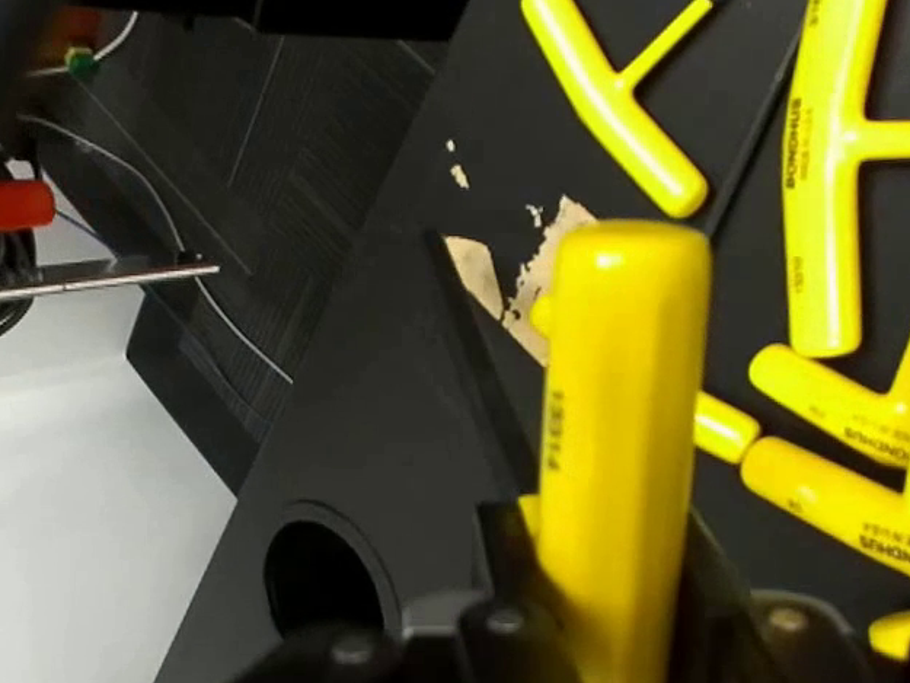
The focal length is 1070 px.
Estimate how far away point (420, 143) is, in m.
0.36
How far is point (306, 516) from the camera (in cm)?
44.5
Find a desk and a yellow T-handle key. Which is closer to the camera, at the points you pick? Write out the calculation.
Desk: pixel (380, 396), depth ≈ 39.9 cm
Yellow T-handle key: pixel (622, 411), depth ≈ 13.4 cm
Compare the depths: 13.4 < 39.9
Closer to the camera: yellow T-handle key
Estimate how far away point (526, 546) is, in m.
0.15
